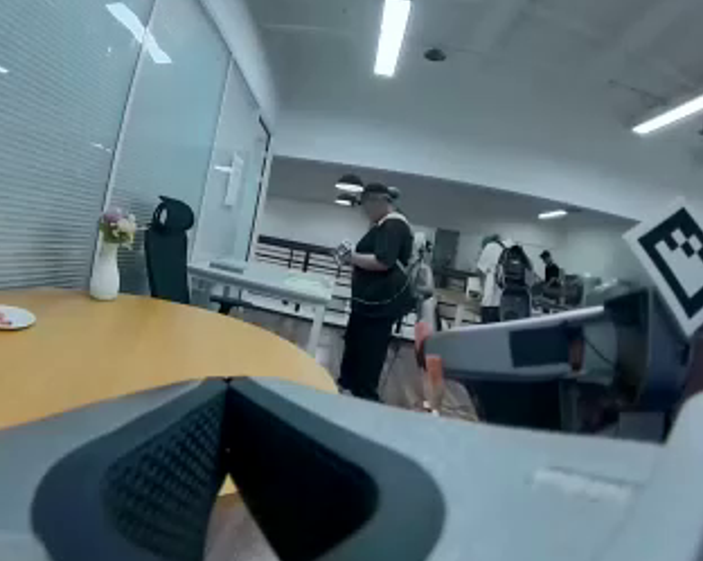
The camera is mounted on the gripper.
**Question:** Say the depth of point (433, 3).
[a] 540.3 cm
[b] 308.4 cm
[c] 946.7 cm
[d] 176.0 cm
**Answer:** b

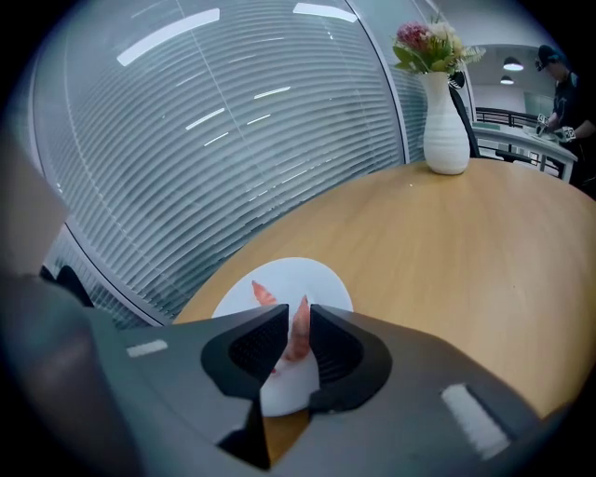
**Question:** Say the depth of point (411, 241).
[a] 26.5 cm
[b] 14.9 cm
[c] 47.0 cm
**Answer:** b

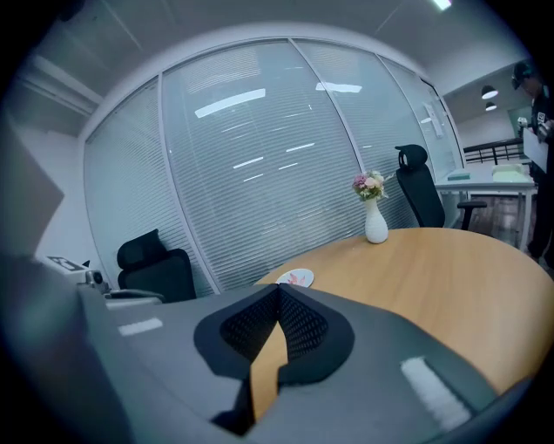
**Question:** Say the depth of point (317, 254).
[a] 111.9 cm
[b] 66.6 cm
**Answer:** b

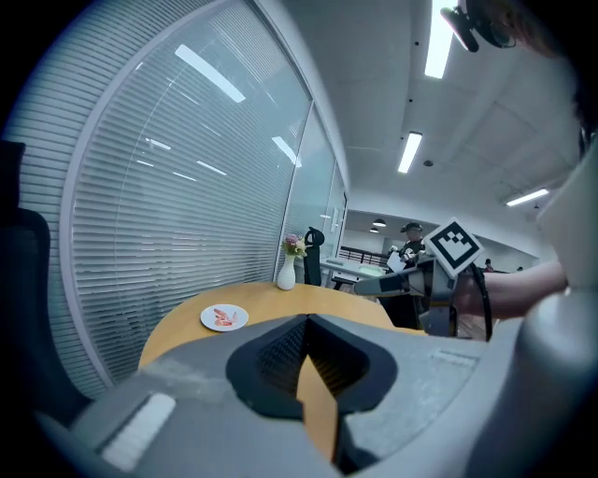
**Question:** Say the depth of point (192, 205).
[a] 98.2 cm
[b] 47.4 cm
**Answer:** b

